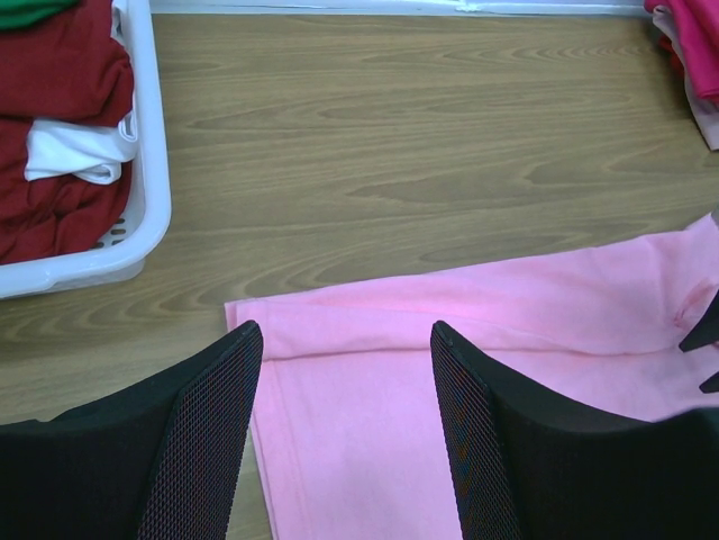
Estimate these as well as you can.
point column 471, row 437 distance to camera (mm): 94
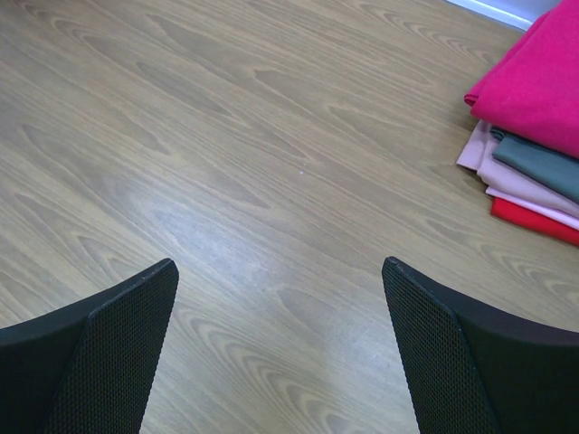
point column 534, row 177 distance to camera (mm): 333
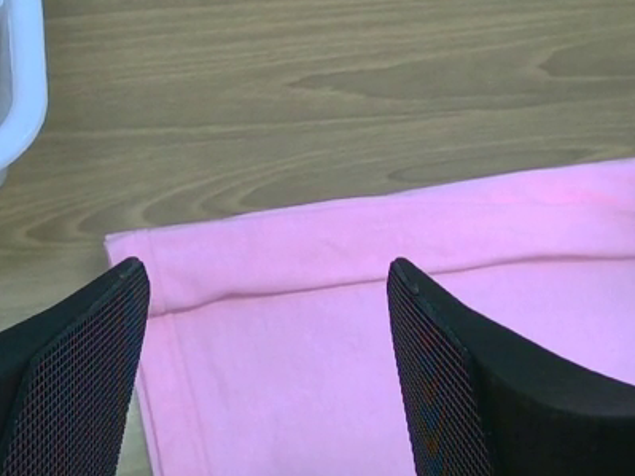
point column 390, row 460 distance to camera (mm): 337
